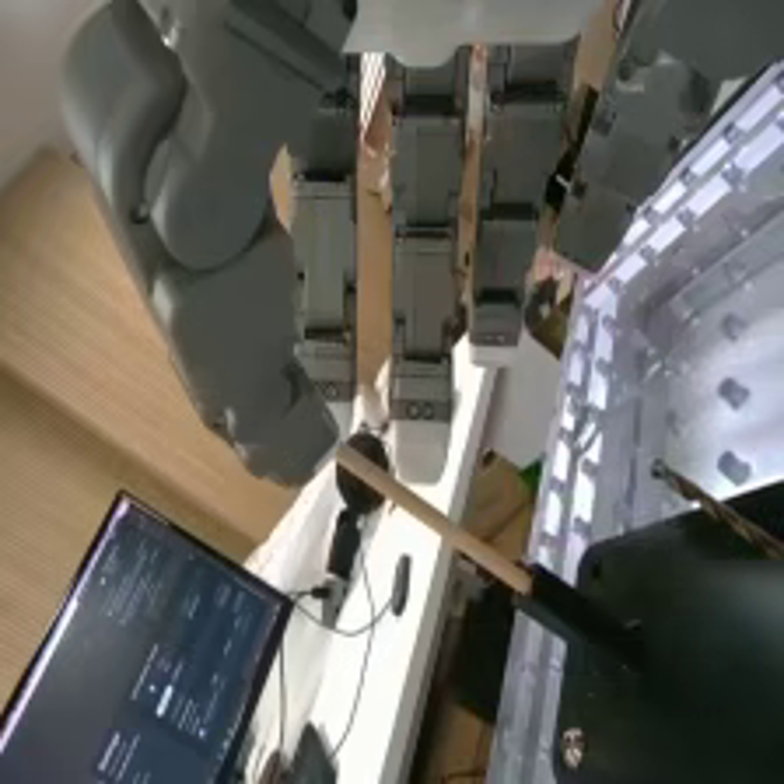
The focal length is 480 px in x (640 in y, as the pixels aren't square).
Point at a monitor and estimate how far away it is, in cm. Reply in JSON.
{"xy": [159, 656], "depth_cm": 74.0}
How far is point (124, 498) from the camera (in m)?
0.79
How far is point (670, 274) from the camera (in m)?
0.24
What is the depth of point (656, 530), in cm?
17.3
